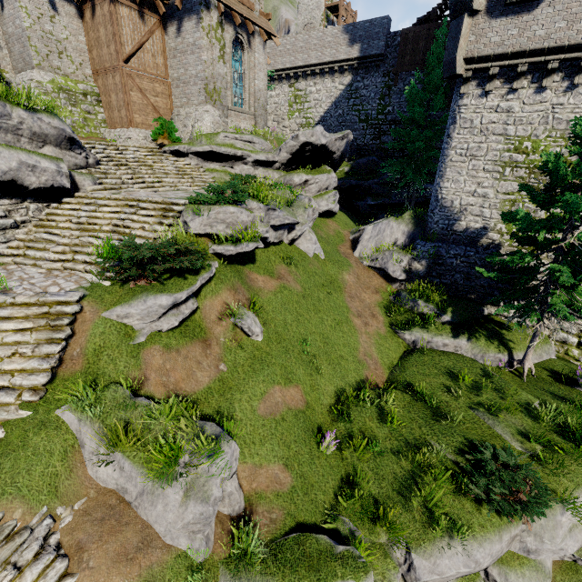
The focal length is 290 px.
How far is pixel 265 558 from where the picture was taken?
5.89 meters

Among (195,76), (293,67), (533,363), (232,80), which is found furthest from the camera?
(293,67)

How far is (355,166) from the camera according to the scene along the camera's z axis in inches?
1105

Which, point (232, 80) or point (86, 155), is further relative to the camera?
point (232, 80)

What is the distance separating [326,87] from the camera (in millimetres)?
28875

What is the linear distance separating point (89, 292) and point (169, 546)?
6.05m

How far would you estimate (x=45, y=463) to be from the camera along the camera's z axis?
5.20m

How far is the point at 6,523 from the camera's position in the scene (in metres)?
4.73

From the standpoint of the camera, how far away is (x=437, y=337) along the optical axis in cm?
1339

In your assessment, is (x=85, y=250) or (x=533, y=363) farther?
(x=533, y=363)

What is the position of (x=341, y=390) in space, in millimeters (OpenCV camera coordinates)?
(1847, 3644, 10648)

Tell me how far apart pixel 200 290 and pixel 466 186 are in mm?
13845

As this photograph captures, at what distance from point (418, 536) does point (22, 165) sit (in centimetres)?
1545

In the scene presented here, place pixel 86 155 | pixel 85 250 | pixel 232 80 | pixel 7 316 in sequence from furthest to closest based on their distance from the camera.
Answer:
pixel 232 80, pixel 86 155, pixel 85 250, pixel 7 316

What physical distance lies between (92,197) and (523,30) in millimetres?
18058

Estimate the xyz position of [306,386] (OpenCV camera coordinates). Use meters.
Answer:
(0.53, 3.22, 9.78)

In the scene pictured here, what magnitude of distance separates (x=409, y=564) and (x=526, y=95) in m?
17.4

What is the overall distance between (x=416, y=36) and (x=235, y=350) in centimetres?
2970

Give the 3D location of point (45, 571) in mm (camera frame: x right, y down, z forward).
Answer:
(-3919, 4470, 4637)

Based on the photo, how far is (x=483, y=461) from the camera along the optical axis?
8.38 m

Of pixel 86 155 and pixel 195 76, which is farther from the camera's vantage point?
pixel 195 76

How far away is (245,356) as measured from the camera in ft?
30.0

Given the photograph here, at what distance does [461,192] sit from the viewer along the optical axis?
14.7 m
